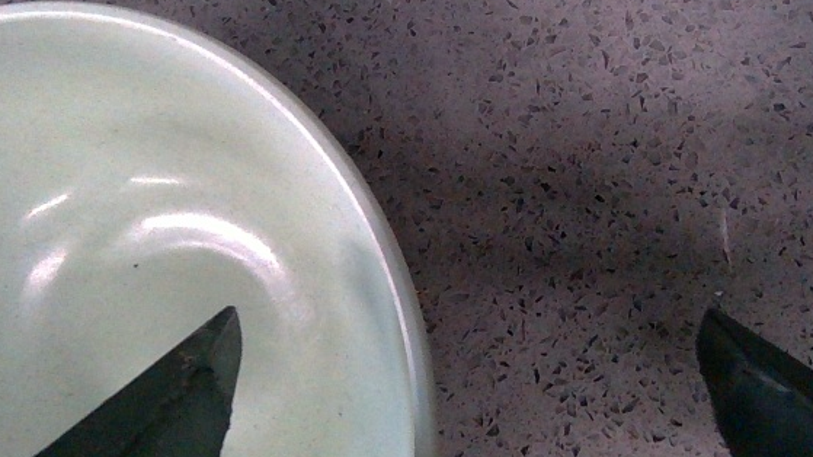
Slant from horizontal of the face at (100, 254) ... 25°
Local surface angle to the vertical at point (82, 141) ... 26°
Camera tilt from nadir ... 10°
